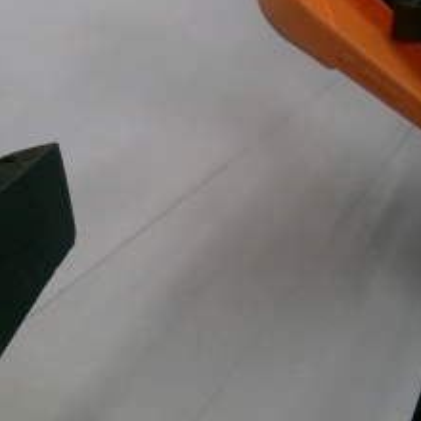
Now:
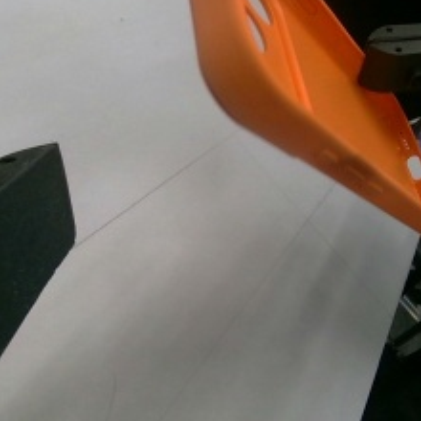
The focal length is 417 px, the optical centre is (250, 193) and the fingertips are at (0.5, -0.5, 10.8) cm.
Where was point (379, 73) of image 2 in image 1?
[407, 26]
